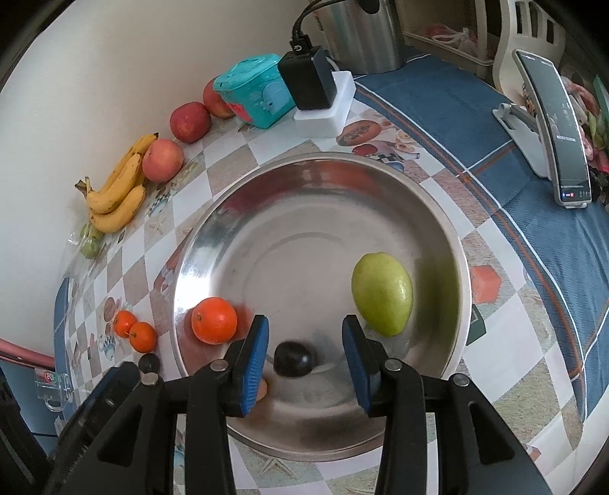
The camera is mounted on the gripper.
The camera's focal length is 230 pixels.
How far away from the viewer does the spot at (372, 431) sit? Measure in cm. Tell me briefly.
In this image, the depth of the spot at (372, 431) is roughly 10.8 centimeters.
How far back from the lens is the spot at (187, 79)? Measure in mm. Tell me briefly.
Looking through the camera, the spot at (187, 79) is about 290 millimeters away.
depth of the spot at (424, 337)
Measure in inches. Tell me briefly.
Looking through the camera, the spot at (424, 337) is about 5.3 inches away.
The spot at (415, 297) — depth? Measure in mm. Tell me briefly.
The spot at (415, 297) has a depth from the camera of 148 millimeters.
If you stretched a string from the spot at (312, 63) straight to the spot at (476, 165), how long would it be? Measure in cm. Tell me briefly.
The Euclidean distance from the spot at (312, 63) to the spot at (476, 165) measures 17.9 centimeters.
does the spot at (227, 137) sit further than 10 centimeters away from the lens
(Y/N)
Y
